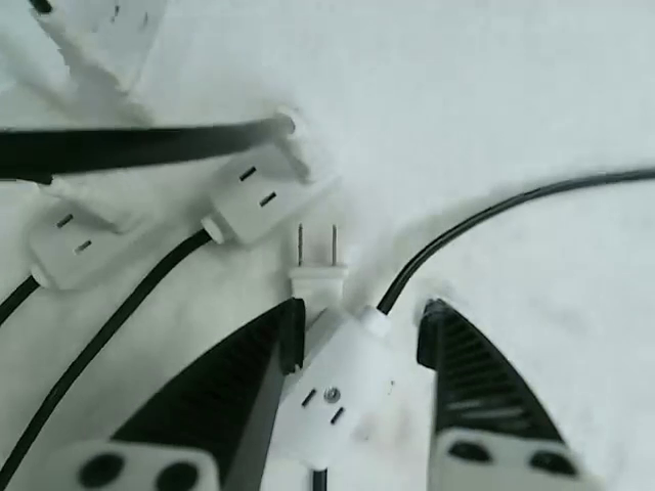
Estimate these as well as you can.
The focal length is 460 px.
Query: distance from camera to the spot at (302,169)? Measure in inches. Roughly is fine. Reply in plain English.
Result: Around 7 in.
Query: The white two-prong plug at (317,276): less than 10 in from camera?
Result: Yep
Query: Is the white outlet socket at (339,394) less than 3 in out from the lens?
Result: Nope
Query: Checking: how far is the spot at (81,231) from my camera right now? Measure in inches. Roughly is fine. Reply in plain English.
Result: The depth is 7 in.
